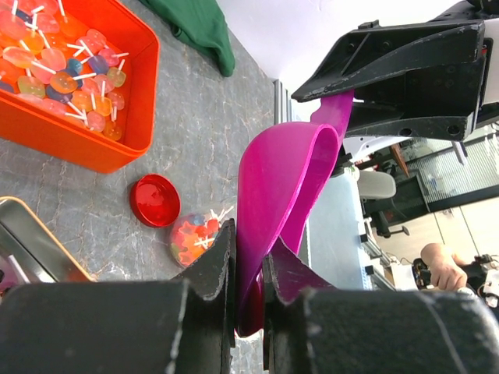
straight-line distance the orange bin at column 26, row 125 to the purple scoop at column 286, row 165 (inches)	9.4
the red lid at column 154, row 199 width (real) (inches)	2.5
